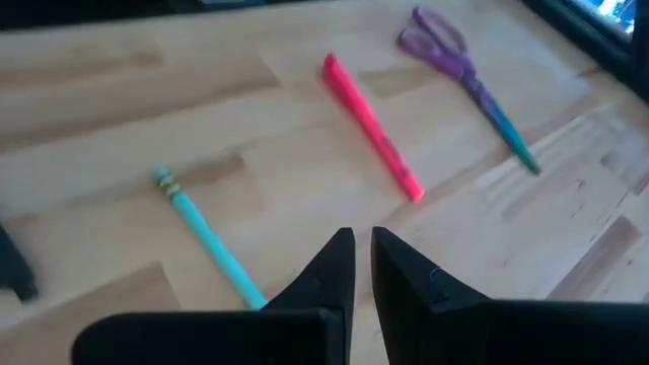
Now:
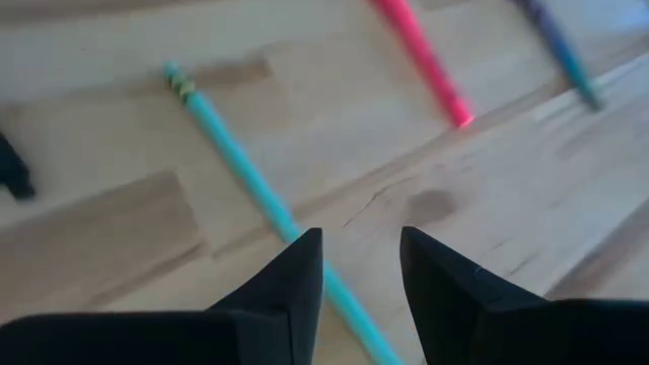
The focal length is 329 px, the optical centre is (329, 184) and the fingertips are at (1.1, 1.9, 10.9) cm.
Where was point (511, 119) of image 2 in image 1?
[459, 188]
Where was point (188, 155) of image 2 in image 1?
[172, 248]
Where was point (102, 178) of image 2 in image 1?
[97, 275]
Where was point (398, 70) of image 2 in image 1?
[356, 154]
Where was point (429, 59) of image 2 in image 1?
[383, 141]
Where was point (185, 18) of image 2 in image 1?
[172, 126]
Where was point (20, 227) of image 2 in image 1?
[23, 326]
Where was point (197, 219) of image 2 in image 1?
[180, 305]
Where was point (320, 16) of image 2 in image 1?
[288, 113]
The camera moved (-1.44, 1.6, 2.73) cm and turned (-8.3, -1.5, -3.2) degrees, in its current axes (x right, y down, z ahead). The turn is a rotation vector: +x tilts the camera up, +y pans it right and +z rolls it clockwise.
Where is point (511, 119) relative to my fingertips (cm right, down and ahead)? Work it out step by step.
In image 1: (459, 188)
Lens distortion: small
Without the rotation = (459, 188) rotated by (8.3, 1.5, 3.2) degrees = (471, 148)
Shift in x = 471 - 511 = -40 px
Pixels from centre = 471 - 329 = 142 px
Depth = (focal length · move right - pixels from centre · move ahead) / shift = (329 · (-1.44) - 142 · 2.73) / (-40) = (-473.76 - 387.66) / (-40) = -861.42 / (-40) = 21.5 cm
Right of the camera ≈ 12.0 cm
Down from the camera ≈ -4.3 cm
From the fingertips = (right, down, depth) - fingertips = (12.0, -4.3, 21.5) - (1.1, 1.9, 10.9) = (10.9, -6.2, 10.6) cm
Would closing now pinch that exact spot? no
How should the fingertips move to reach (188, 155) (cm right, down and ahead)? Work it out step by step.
In image 1: (172, 248)
Lens distortion: small
Without the rotation = (172, 248) rotated by (8.3, 1.5, 3.2) degrees = (183, 191)
Shift in y = 191 - 155 = 36 px
Pixels from centre = 191 - 184 = 7 px
Depth = (focal length · move down - pixels from centre · move ahead) / shift = (329 · 1.6 - 7 · 2.73) / 36 = (526.4 - 19.11) / 36 = 507.29 / 36 = 14.1 cm
Right of the camera = (x - centre x) · depth / focal length = (188 - 329) · 14.1 / 329 = -6.0 cm
Down from the camera = (y - centre y) · depth / focal length = (155 - 184) · 14.1 / 329 = -1.2 cm
From the fingertips = (right, down, depth) - fingertips = (-6.0, -1.2, 14.1) - (1.1, 1.9, 10.9) = (-7.1, -3.1, 3.2) cm
Would closing now pinch that exact spot? no
